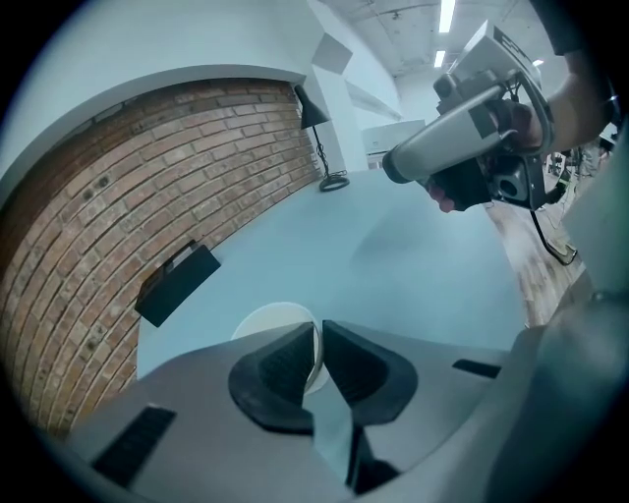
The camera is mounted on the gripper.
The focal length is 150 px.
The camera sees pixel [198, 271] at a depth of 34 cm.
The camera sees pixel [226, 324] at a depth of 22 cm.
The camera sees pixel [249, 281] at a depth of 30 cm.
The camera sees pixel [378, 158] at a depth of 128 cm.
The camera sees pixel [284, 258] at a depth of 33 cm.
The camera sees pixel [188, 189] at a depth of 43 cm.
